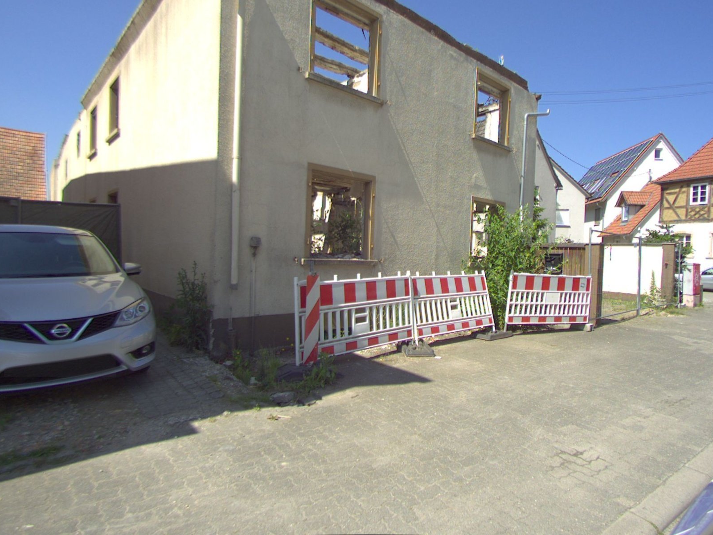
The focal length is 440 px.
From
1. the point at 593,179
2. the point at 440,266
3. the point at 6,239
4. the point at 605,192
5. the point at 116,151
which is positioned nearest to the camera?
the point at 6,239

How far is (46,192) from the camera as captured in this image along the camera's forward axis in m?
31.3

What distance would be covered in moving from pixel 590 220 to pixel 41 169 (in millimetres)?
46609

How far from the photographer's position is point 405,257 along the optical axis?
7.81 metres

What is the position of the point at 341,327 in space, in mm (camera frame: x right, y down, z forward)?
(-235, 890, 6861)

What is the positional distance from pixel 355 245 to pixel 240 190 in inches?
93.0

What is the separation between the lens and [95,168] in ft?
39.7

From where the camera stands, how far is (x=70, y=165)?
16.5m

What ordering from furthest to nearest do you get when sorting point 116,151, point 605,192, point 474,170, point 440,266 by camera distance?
point 605,192 > point 116,151 > point 474,170 > point 440,266

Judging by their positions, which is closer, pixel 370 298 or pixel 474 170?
pixel 370 298

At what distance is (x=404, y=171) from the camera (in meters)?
7.68

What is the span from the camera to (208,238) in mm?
5705

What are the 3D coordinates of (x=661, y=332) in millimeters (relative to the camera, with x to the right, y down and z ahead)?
(6151, 1272, 8756)

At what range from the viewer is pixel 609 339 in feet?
25.4

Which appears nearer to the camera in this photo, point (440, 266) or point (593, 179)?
point (440, 266)

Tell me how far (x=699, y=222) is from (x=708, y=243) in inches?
50.4

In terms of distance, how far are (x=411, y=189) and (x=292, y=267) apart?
279 cm

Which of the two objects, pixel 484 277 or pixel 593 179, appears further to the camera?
pixel 593 179

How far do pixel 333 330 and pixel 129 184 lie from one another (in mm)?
5315

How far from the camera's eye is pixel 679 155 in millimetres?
37913

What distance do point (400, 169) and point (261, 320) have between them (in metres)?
3.47

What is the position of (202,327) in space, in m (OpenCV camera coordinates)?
(-1.94, 0.73, 5.65)

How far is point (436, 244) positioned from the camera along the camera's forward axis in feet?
27.3
